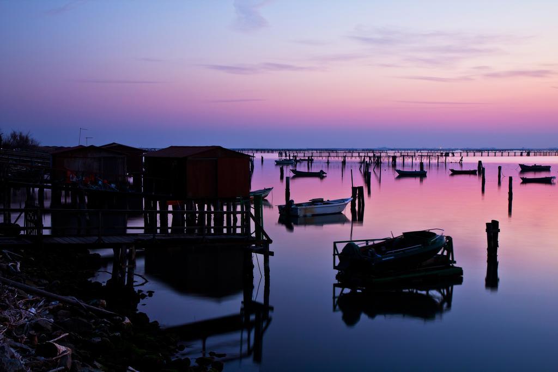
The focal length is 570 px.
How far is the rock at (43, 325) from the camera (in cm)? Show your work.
Opposite edges: (32, 323), (52, 327)
Actual span ≈ 39.6 cm
Span in pixels = √((52 - 32)² + (327 - 323)²) = 20 px
Depth = focal length · actual span / span in pixels = 570 · 39.6 / 20 = 1128.6 cm
